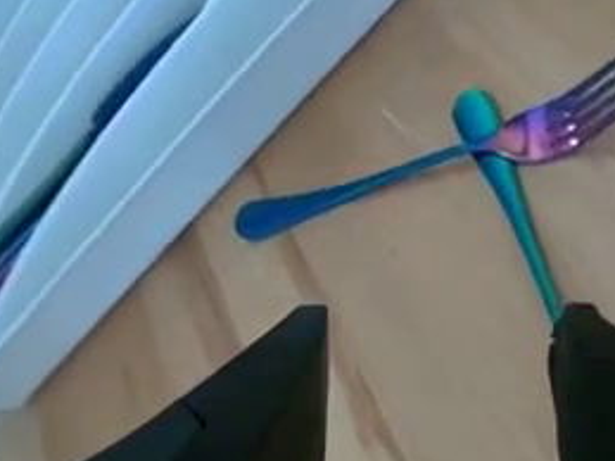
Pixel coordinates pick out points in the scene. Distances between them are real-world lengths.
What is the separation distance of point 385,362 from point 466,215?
0.065m

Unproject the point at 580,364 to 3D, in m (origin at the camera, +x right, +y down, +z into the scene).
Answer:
(0.032, 0.016, 0.089)

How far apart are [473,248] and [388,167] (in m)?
0.060

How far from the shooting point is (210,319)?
370 mm

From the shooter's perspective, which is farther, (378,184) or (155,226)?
(155,226)

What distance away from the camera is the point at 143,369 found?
1.278ft

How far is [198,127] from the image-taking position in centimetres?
35.4

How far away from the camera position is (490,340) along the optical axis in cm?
27.4

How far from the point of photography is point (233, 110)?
35.7 centimetres

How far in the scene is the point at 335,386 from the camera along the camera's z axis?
1.023 ft

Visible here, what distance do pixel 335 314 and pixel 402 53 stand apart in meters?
0.122

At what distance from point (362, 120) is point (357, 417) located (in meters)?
0.132

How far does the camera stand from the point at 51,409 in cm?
42.7

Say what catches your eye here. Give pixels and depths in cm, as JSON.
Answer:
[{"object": "fork", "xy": [518, 136], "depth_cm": 28.9}]

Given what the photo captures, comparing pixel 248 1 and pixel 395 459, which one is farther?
pixel 248 1

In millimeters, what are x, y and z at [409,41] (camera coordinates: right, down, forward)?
(47, -86, 346)

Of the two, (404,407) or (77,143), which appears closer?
(404,407)

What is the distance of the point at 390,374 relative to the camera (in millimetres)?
297
